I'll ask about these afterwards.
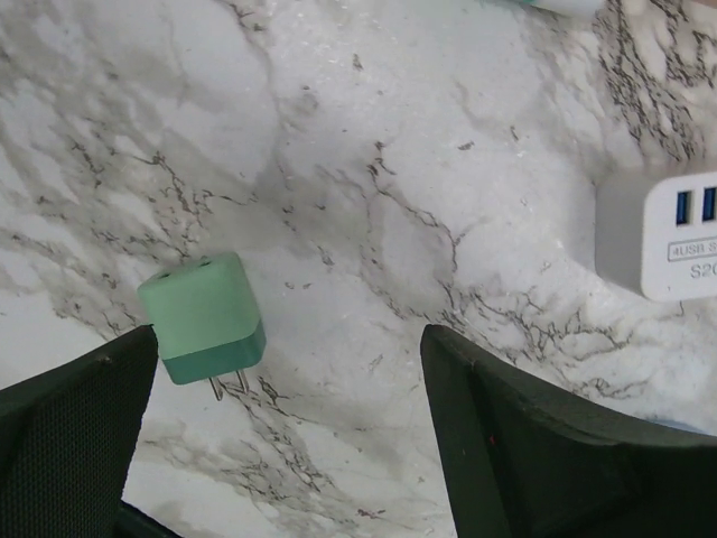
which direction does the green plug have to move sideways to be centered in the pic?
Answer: right
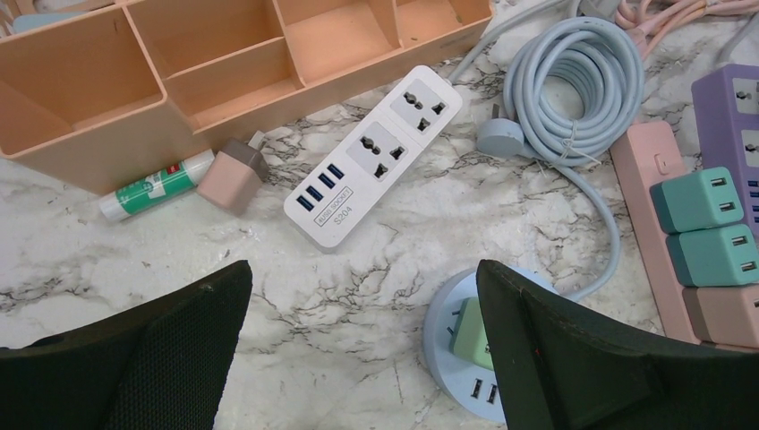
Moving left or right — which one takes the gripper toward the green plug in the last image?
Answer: right
